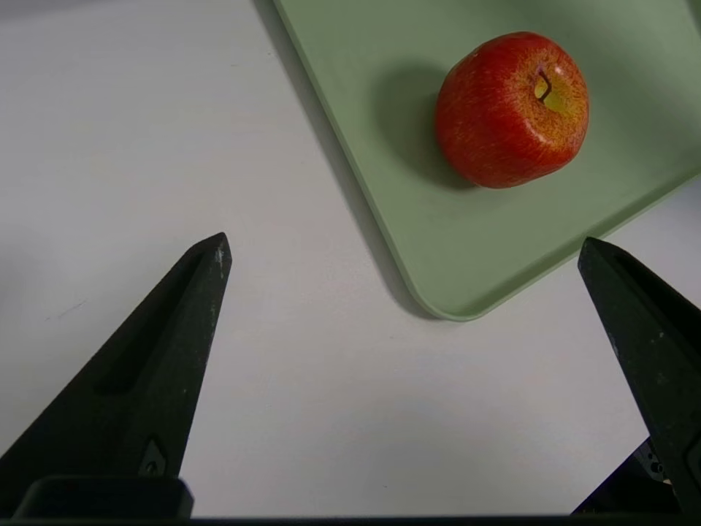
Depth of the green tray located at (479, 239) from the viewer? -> 28.6 centimeters
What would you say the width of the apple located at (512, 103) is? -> 8.0 centimeters
